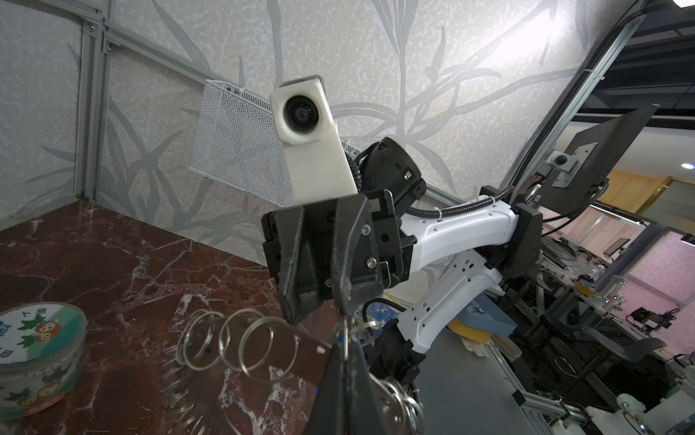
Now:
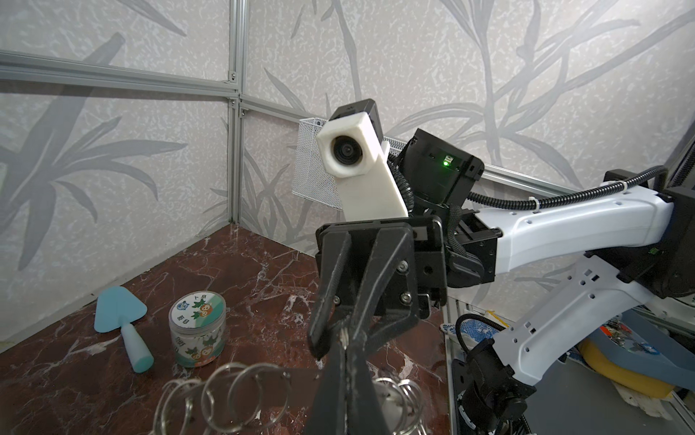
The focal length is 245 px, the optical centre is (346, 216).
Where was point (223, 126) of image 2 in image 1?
[71, 58]
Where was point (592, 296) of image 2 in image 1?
[468, 279]
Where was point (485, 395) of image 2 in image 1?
[390, 367]
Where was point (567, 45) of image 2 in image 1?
[459, 77]
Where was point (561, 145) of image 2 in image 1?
[447, 158]
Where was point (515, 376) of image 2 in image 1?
[413, 348]
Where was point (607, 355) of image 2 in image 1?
[460, 318]
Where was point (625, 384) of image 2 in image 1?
[467, 337]
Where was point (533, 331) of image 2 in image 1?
[428, 309]
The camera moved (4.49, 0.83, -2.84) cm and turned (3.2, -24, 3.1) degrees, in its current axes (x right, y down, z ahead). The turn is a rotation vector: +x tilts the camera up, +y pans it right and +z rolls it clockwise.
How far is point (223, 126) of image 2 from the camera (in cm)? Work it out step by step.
In image 1: (71, 58)
Lens distortion: small, but non-square pixels can throw off triangulation
Estimated depth ≈ 71.8 cm
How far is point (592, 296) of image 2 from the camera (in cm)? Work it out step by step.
In image 1: (468, 279)
Lens distortion: small
Without the rotation = (468, 279) rotated by (-3.2, 24, -3.1) degrees = (654, 310)
Shift in x = 654 - 592 = 62 px
Pixels from centre = 654 - 346 = 308 px
Depth = (focal length * move right - pixels from centre * move ahead) / shift = (245 * 4.49 - 308 * (-2.84)) / 62 = (1100.05 - (-874.72)) / 62 = 1974.77 / 62 = 31.9 cm
